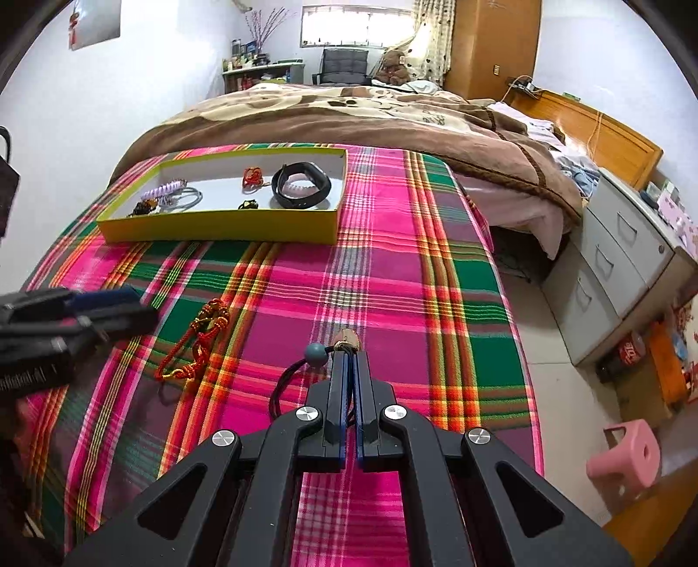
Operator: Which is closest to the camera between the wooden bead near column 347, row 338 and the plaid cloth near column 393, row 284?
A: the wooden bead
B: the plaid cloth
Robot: A
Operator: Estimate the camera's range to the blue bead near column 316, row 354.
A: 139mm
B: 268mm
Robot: A
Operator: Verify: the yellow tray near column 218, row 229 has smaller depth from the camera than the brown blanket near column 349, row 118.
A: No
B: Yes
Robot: B
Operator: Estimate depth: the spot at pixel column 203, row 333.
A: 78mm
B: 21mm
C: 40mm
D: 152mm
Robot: D
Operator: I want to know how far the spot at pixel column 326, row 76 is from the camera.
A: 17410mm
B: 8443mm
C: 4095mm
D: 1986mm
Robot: D
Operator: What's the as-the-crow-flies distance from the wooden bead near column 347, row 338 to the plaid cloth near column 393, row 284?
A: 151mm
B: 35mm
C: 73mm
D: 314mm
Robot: C
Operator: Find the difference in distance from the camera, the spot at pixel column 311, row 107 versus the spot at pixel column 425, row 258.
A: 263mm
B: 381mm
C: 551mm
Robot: C
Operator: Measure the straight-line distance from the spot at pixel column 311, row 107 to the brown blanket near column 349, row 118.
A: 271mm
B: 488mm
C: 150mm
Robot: C
